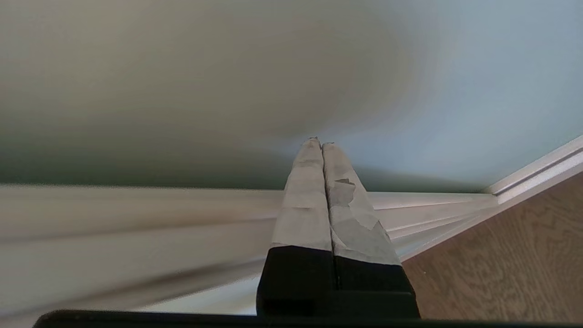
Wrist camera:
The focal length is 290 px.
So how far away from us is the spot at pixel <534, 254> in this picture?
a. 46.8 cm
b. 66.1 cm
b
the depth at the spot at pixel <568, 282>?
a. 62.2 cm
b. 103.0 cm
a
If I'm looking through this camera, how far away is the spot at pixel <541, 199>?
a. 103.2 cm
b. 160.5 cm
c. 66.4 cm
d. 42.7 cm
c
Could you work out the distance between the spot at pixel <534, 254> and the spot at pixel <568, 282>?
a. 3.3 cm
b. 10.6 cm
c. 7.2 cm
d. 4.9 cm
c
How far apart are the spot at pixel <464, 284> and the spot at pixel <530, 256> in real space, point to point?
a. 39.9 cm
b. 62.9 cm
c. 16.0 cm
d. 25.3 cm
c
Give me the direct distance from the spot at pixel <541, 199> to the spot at pixel <555, 191>.
a. 3.1 cm
b. 7.5 cm
c. 4.9 cm
a
What's the z-distance of the spot at pixel <530, 256> from the camera?
a. 118.1 cm
b. 66.4 cm
b
